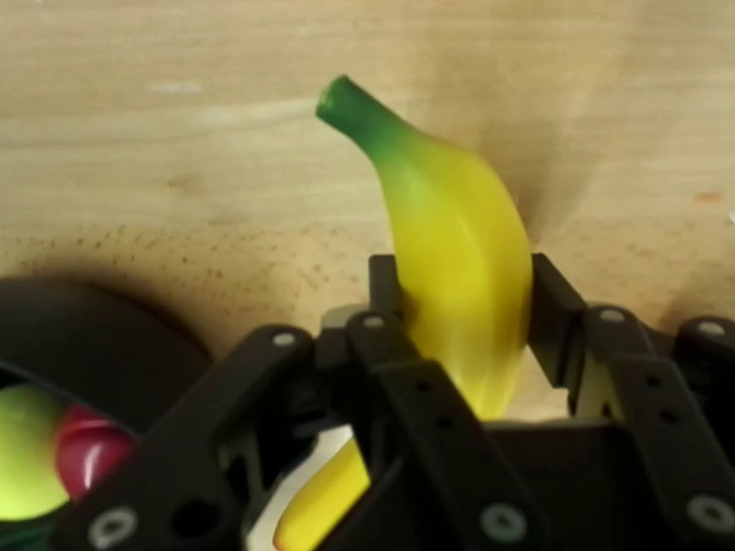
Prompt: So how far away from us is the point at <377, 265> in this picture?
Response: Estimated at 155 mm.

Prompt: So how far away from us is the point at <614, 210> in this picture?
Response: Estimated at 163 mm.

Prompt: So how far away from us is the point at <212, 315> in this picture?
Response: Estimated at 233 mm.

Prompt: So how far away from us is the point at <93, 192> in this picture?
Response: Estimated at 211 mm.

